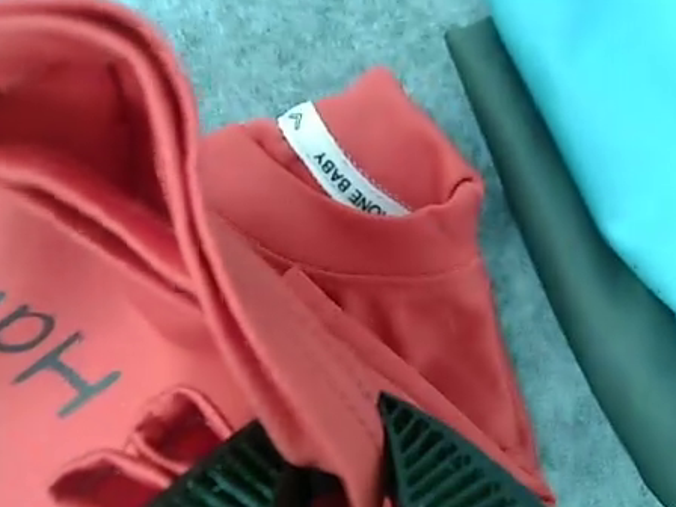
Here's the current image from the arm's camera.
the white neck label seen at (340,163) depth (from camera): 17.6 cm
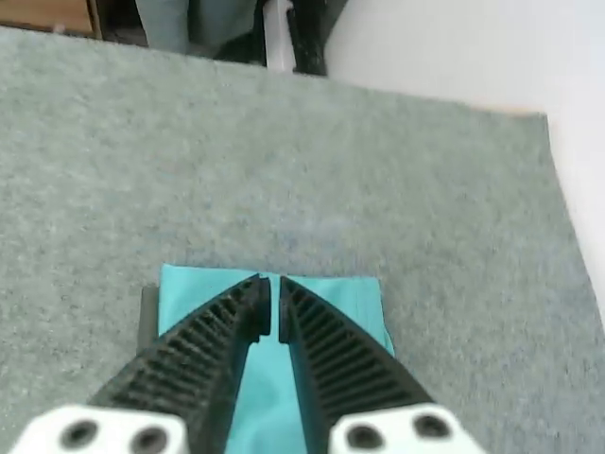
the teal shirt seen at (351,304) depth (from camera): 30.6 cm
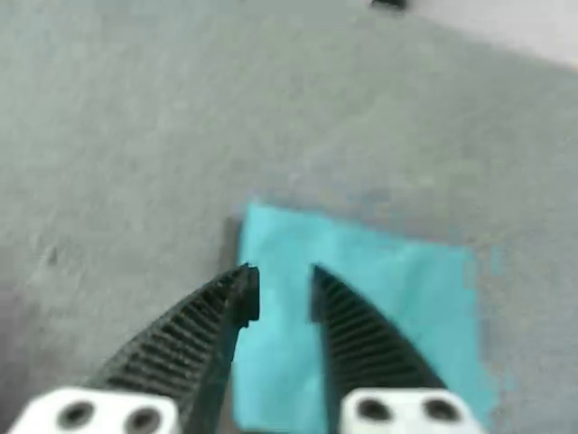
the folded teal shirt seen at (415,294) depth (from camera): 27.0 cm
